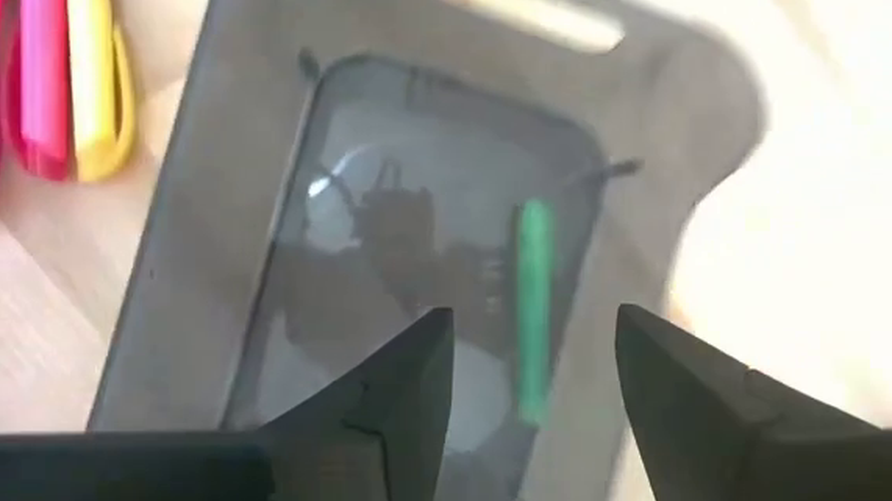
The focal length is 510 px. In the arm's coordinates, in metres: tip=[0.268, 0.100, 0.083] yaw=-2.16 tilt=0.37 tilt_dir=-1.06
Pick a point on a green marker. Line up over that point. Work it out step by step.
Green marker: pixel (535, 308)
Going straight down, the gripper lands at: (475, 278)
Error right in the image ≈ 0.025 m
Error up in the image ≈ -0.012 m
Image right, in the arm's axes = (cos(yaw), sin(yaw)) = (cos(-2.16), sin(-2.16)) = (-0.556, -0.831)
Image up, in the arm's axes = (-sin(yaw), cos(yaw)) = (0.831, -0.556)
Move = error right * image right + error up * image up = 0.025 * (-0.556, -0.831) + (-0.012) * (0.831, -0.556) = (-0.024, -0.014) m
Goal = tip + move = (0.268, 0.100) + (-0.024, -0.014) = (0.244, 0.086) m
Distance to move = sqrt((-0.024)^2 + (-0.014)^2) = 0.028 m
Lined up before the move (within 0.02 m)? 0.028 >= 0.02, so no
